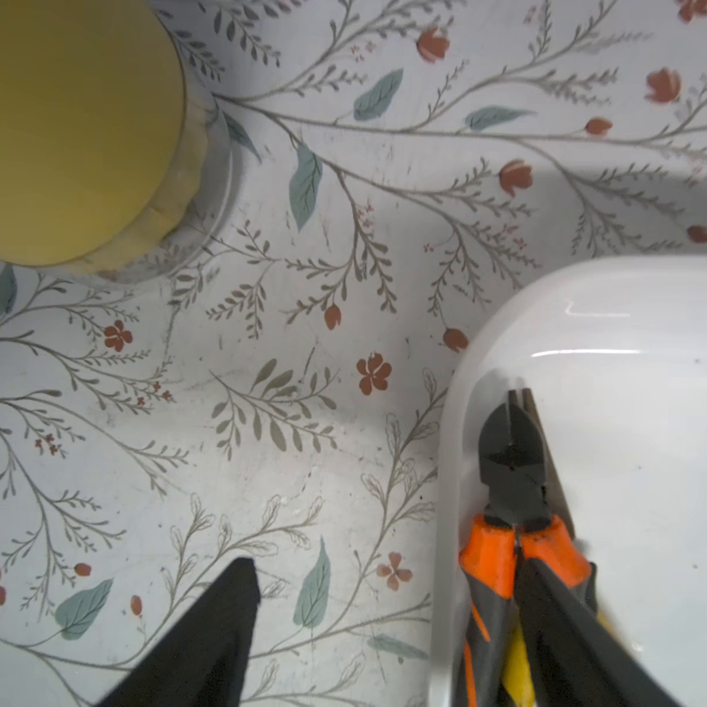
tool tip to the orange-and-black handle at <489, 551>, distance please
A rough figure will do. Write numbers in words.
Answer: Six centimetres.
